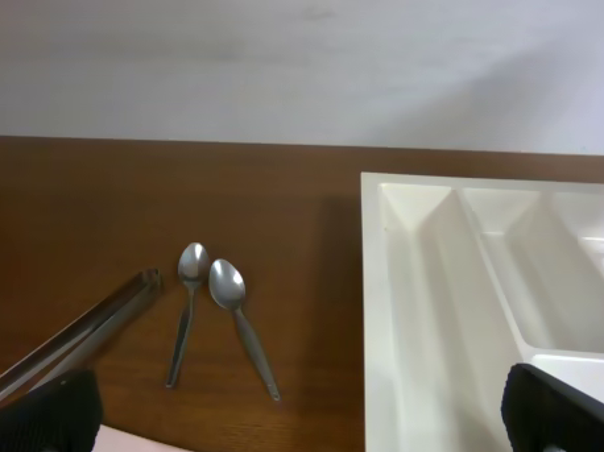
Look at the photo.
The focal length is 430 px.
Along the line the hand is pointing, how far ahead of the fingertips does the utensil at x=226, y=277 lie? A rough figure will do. 0.23 m
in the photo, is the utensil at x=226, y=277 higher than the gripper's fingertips yes
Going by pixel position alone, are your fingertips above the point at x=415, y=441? yes
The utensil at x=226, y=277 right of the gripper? no
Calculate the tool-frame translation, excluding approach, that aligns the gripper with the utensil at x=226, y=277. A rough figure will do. 0.06 m to the left and 0.11 m down
